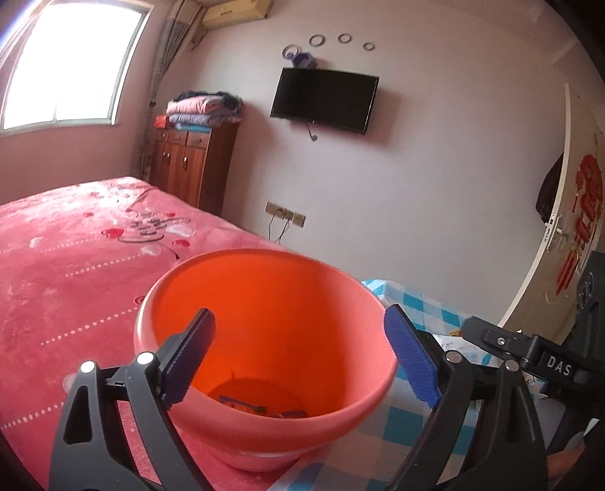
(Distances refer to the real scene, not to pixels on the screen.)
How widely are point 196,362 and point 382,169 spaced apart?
4.932 ft

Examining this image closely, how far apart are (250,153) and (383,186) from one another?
1.073m

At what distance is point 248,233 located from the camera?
835 mm

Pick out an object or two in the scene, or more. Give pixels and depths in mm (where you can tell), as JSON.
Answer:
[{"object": "orange bucket", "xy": [264, 302], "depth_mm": 270}, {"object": "TV", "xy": [324, 100], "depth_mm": 1312}, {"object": "pink bedspread", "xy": [56, 264]}, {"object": "wooden cabinet", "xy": [193, 166], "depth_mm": 1682}]

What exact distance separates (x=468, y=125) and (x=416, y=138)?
0.379 meters

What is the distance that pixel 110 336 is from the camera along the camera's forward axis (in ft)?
0.974

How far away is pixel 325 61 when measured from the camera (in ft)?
4.231

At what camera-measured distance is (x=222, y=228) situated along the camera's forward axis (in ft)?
2.685

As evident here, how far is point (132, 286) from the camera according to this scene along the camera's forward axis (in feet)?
1.414

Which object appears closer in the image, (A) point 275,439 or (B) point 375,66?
(A) point 275,439

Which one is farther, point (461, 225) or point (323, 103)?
point (323, 103)

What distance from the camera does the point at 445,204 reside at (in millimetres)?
1232

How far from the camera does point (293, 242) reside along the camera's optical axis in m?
1.802

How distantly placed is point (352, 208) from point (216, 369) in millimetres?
1423

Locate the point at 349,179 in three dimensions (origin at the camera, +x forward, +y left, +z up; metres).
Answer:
(1.479, -0.338, 0.444)

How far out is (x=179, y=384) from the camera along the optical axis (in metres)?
0.067

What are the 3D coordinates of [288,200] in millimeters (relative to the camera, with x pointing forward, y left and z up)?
(1721, 79, 345)
